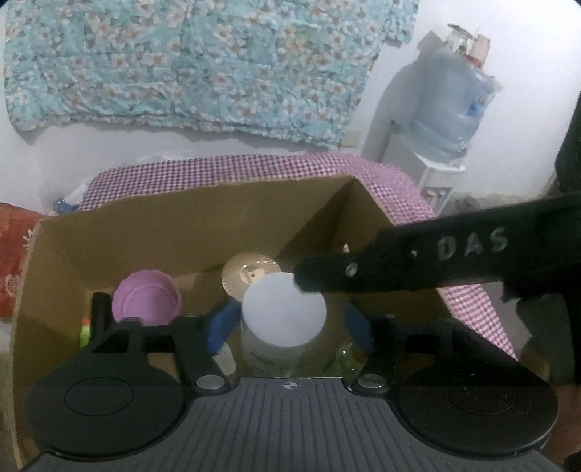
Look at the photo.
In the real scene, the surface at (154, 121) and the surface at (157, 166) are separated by 46 cm, point to point.
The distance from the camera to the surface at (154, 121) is 71 cm.
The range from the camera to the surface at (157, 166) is 39 cm.
